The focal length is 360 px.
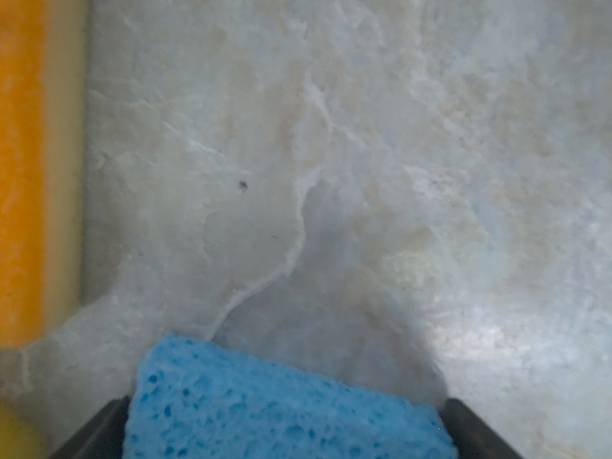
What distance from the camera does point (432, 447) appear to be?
8.1 cm

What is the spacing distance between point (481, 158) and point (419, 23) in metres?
0.03

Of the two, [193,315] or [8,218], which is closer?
[8,218]

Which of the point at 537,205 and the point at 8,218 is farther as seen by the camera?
the point at 537,205

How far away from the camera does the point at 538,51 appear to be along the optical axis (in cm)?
8.7

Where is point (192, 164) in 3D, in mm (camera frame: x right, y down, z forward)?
(-29, -16, 89)

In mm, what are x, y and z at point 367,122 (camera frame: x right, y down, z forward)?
(15, -25, 88)

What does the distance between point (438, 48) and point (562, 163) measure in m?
0.04

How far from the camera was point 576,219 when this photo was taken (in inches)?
3.69

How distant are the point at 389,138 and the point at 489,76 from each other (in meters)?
0.03

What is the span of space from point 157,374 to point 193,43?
7.2 cm

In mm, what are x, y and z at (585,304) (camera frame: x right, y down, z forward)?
(72, 18, 97)

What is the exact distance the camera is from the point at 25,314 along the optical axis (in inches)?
2.94

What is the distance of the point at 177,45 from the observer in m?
0.08

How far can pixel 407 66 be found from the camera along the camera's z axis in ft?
0.28

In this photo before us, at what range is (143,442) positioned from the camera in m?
0.08

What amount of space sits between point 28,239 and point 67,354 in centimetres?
3.7

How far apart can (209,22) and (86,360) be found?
8.9cm

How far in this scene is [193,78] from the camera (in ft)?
0.28

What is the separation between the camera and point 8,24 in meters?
0.07
